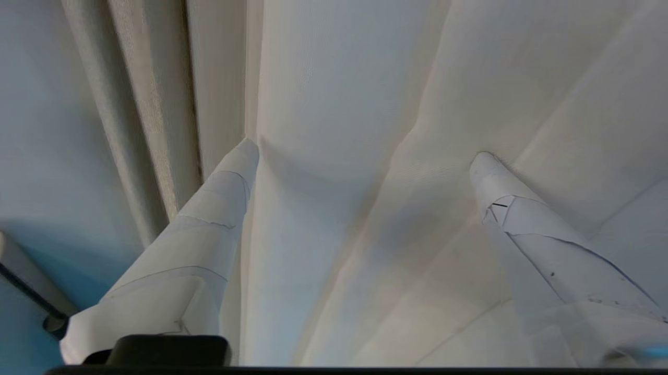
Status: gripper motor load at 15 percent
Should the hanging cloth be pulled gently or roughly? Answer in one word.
Gently

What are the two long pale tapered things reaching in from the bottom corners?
They look like the gripper's fingers, wrapped in a white covering.

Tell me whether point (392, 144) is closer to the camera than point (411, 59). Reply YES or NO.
NO

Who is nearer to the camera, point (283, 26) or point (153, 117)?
Point (283, 26)

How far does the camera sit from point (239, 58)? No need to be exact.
213 mm

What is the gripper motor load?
The gripper motor load is 15 percent.

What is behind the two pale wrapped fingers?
Pale, folded fabric hangs behind them.

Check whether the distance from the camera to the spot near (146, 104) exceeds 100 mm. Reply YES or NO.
YES

